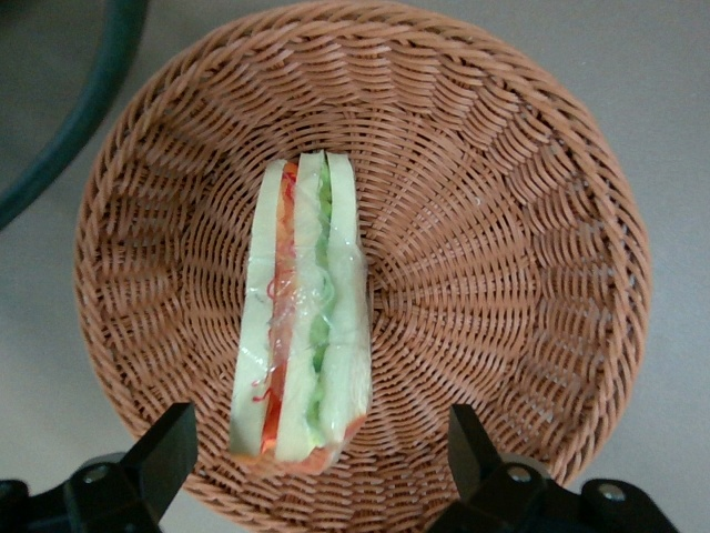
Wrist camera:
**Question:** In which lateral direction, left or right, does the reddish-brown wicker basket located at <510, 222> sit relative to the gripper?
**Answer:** right

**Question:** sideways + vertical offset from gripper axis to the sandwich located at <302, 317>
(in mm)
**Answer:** 10 millimeters left and 32 millimeters up

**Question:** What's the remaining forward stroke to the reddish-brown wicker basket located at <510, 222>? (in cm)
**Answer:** ~8.2 centimeters

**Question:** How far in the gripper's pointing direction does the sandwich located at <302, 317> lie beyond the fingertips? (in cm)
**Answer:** ~1.6 centimeters

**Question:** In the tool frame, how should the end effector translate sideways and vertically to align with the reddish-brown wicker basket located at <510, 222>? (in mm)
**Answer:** 96 millimeters right and 67 millimeters up

